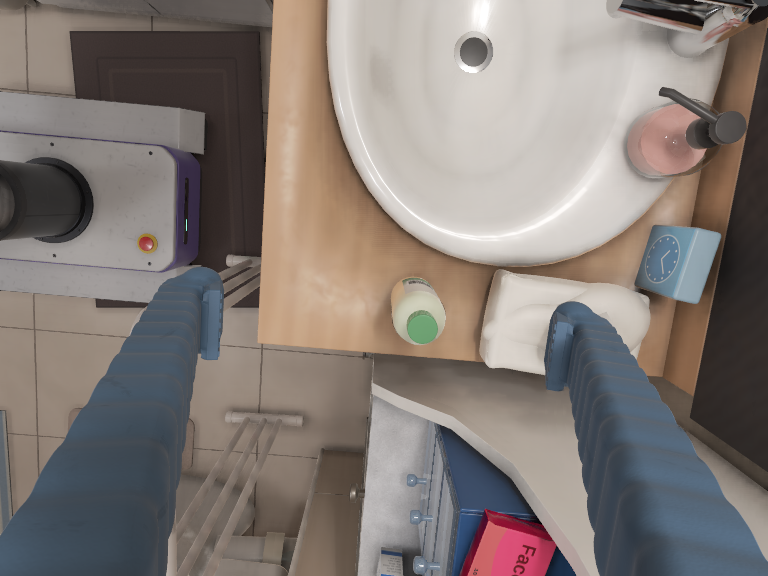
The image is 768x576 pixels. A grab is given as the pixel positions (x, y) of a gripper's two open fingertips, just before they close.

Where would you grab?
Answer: [[387, 329], [451, 309]]

